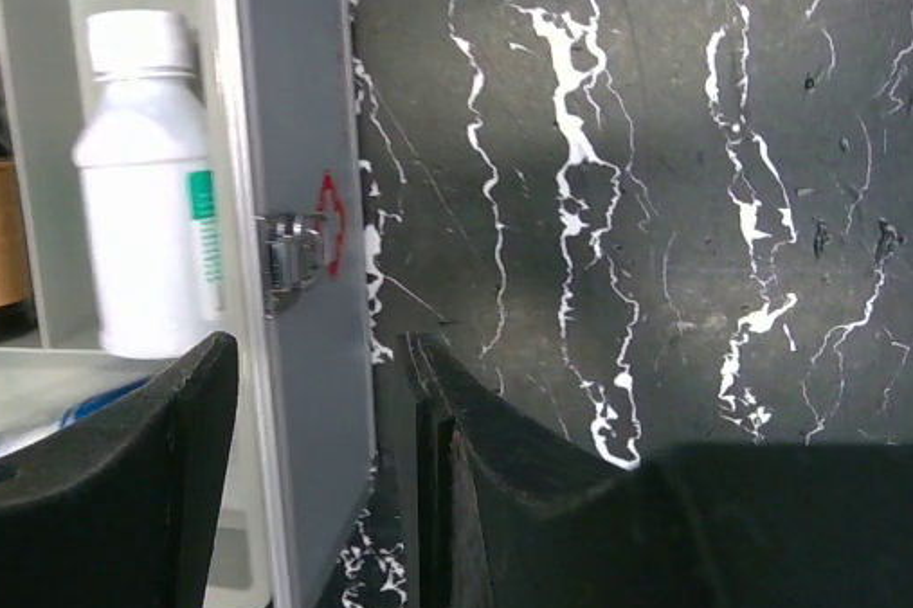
Which way must the white bottle at 141,155 move to reach the chrome latch at 298,250, left or right?
Answer:
Right.
Measured from the chrome latch at 298,250, is the white bottle at 141,155 up or down in the camera frame?
Answer:
Up.
In terms of width, is the white bottle at 141,155 larger than 1.7 cm? Return a boolean.
Answer:
True
